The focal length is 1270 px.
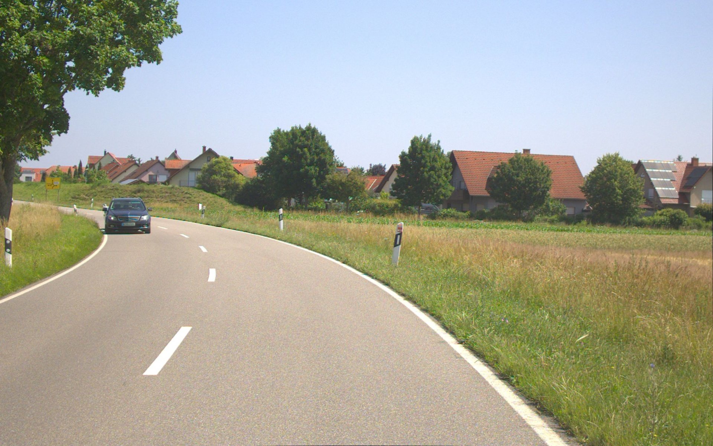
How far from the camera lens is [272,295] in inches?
758

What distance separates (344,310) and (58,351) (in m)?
5.14

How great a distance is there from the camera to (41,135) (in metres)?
41.6

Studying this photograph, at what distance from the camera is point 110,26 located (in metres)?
37.7

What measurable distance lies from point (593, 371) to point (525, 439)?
2160 mm

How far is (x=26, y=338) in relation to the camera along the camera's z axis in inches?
542

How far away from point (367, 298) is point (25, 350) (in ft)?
23.7

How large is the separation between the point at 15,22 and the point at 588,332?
2624 centimetres

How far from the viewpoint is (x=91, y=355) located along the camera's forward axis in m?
12.2

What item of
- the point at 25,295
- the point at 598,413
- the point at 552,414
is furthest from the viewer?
the point at 25,295

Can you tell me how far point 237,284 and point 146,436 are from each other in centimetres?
1368

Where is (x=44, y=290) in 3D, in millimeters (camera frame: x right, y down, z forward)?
(-5056, 1166, 20742)

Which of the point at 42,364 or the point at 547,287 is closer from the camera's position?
the point at 42,364

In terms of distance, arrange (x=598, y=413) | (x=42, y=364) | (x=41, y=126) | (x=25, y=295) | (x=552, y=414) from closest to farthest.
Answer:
(x=598, y=413)
(x=552, y=414)
(x=42, y=364)
(x=25, y=295)
(x=41, y=126)

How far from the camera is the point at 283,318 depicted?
15922mm

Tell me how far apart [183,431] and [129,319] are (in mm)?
7722

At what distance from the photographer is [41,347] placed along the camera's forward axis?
1291 cm

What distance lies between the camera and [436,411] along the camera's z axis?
914 centimetres

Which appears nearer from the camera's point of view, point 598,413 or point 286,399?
point 598,413

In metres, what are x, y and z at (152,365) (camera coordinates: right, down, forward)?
(-1.82, 1.31, 11.46)

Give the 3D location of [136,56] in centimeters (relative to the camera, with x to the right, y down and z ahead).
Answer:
(-660, -487, 3852)

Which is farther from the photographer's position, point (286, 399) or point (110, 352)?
point (110, 352)

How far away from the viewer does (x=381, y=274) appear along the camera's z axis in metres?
24.0
